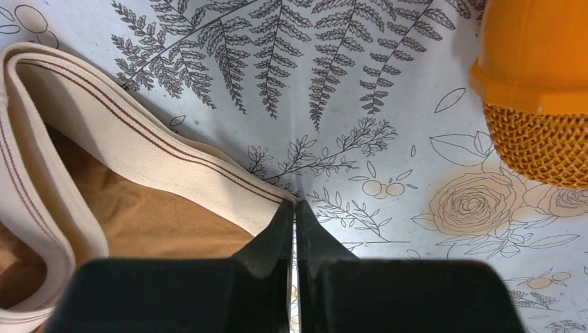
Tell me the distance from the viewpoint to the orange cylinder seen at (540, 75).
~0.065m.
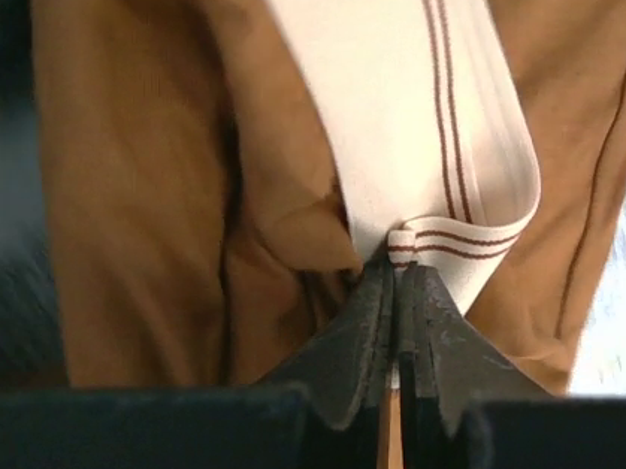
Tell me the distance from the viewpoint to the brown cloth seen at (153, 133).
~0.123m.
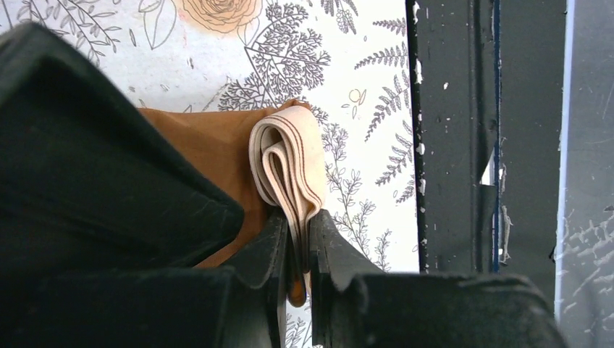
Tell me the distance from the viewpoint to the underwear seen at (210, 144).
~0.128m.
